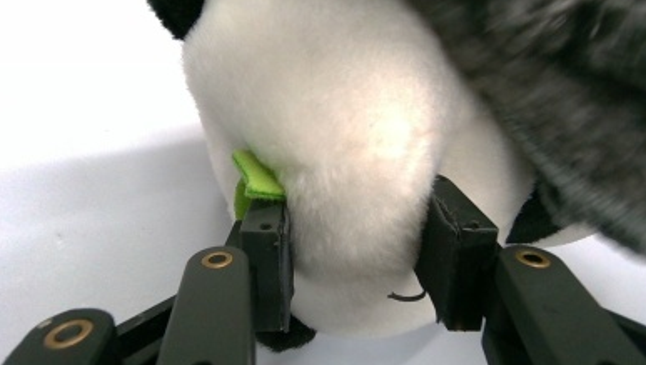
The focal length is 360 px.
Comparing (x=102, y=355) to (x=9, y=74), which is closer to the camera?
(x=102, y=355)

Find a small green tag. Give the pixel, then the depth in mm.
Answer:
(254, 182), 87 mm

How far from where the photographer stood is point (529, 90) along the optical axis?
103 mm

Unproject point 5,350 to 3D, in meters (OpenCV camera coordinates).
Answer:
(-0.088, 0.047, 0.099)

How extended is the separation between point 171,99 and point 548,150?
0.514ft

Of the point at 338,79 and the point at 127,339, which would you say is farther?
the point at 338,79

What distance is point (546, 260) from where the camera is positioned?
69 mm

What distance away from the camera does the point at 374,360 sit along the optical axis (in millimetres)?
148

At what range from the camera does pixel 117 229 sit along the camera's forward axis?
130 millimetres

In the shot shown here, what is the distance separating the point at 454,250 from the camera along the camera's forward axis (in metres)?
0.072

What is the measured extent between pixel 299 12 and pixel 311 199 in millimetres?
47

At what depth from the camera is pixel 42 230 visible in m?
0.118

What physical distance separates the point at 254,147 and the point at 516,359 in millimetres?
70

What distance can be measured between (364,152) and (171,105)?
4.59 inches

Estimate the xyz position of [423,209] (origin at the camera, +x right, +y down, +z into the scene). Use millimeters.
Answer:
(24, 6, 86)

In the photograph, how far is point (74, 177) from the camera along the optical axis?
0.132 metres

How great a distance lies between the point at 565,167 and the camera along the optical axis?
0.107 metres

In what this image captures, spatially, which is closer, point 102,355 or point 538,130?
point 102,355
